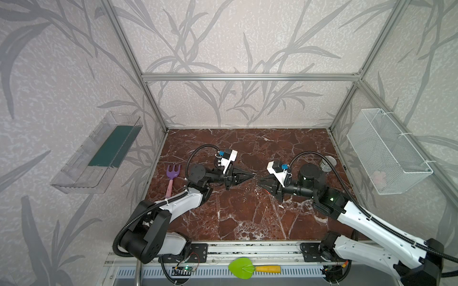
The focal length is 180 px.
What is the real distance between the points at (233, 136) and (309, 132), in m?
0.531
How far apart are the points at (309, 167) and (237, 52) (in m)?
0.679
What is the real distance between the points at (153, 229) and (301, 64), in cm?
97.4
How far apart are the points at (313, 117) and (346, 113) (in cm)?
19.8
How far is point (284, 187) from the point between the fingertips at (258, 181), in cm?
11.0
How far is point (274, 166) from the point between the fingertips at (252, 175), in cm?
12.4
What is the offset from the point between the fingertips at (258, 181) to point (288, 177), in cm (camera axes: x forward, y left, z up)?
-9.6, -8.7, 3.3
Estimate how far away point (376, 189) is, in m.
0.738
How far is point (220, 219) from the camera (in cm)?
84.6
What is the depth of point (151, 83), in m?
1.008
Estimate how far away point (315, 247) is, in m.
0.768
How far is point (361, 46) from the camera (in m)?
0.865
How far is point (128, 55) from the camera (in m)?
0.855
